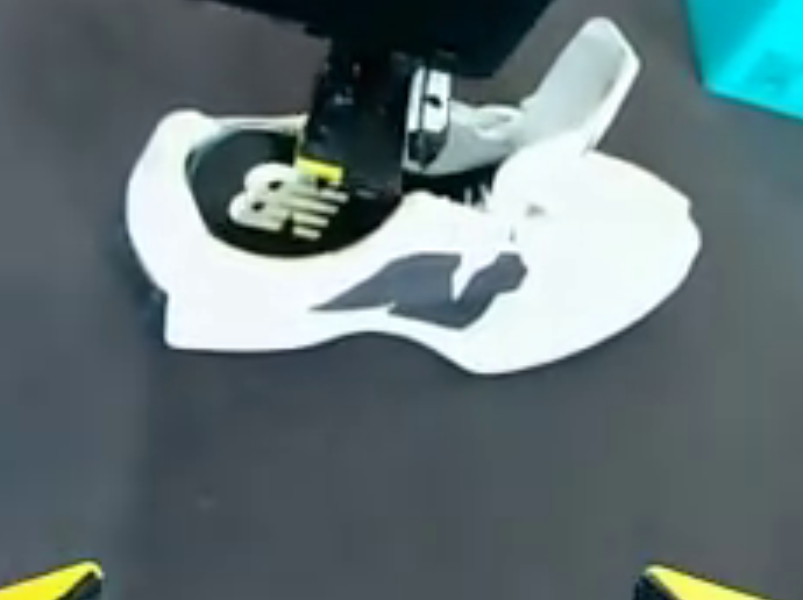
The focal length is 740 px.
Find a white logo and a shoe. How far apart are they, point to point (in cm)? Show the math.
White logo: at (281, 204), depth: about 30.8 cm
Shoe: at (514, 277), depth: about 33.5 cm
Difference in the image plane: about 10.8 cm
Depth difference = 33.5 - 30.8 = 2.7 cm
Total distance = sqrt(difference in the image plane^2 + depth difference^2) = sqrt(10.8^2 + 2.7^2) = 11.1 cm
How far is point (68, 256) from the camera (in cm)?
37.1
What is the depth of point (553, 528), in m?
0.355
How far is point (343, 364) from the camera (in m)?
0.371
